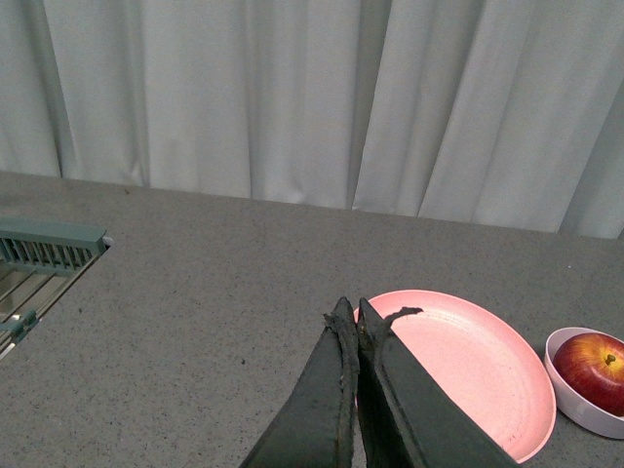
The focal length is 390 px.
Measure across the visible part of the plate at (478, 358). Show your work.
Physical size ~ 21.0 cm
Opposite edges: (409, 290), (551, 432)
Size in the image = sqrt((551 - 409)**2 + (432 - 290)**2) = 201 px
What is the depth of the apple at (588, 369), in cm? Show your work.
Physical size ~ 6.9 cm
Opposite edges: (588, 332), (588, 400)
Size in the image = 400 - 332 = 68 px
Distance from the camera = focal length * physical size / size in the image = 390 * 6.9 / 68 = 39.6 cm
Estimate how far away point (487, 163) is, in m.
0.665
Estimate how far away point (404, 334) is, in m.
0.472
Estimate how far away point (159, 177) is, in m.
0.770
